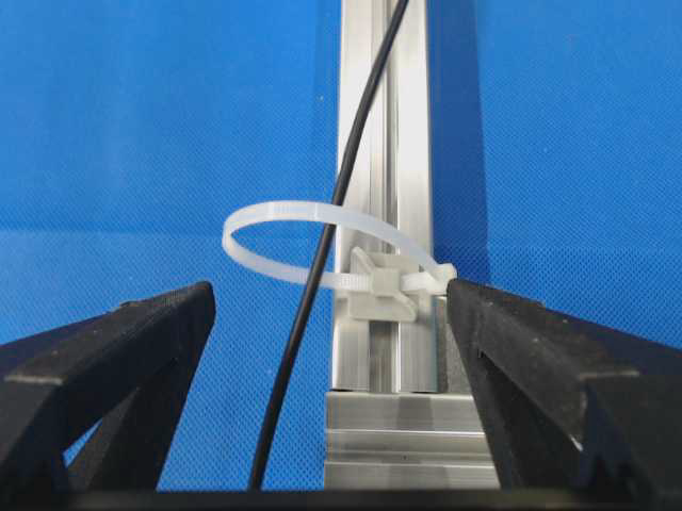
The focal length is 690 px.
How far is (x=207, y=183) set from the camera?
0.253 meters

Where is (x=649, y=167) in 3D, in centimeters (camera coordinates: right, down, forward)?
(11.2, -3.5, 24.9)

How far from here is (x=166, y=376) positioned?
0.429 ft

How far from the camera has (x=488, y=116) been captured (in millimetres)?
260

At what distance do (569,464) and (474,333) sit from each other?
0.032 m

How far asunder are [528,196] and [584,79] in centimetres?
5.7

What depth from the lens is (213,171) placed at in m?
0.255

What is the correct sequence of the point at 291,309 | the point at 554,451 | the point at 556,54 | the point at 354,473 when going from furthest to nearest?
the point at 556,54
the point at 291,309
the point at 354,473
the point at 554,451

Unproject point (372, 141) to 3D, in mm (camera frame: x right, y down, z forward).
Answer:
(12, -41, 227)

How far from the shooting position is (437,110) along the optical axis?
0.860 feet

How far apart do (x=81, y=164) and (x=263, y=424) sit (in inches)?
4.75

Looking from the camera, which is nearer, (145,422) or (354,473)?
(145,422)

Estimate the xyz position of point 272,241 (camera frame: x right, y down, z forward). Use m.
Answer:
(-0.023, -0.008, 0.243)

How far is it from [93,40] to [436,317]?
0.184 metres

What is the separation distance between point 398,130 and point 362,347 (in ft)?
0.250

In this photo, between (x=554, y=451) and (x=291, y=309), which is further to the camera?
(x=291, y=309)

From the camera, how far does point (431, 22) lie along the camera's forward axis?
0.278 m

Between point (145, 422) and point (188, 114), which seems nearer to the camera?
point (145, 422)

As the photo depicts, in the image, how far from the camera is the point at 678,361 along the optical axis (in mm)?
92

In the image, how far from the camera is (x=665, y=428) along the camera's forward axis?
2.96 inches

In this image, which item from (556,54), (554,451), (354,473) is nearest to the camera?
(554,451)

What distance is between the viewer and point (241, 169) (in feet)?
0.835

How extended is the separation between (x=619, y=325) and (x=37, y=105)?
22.9 centimetres
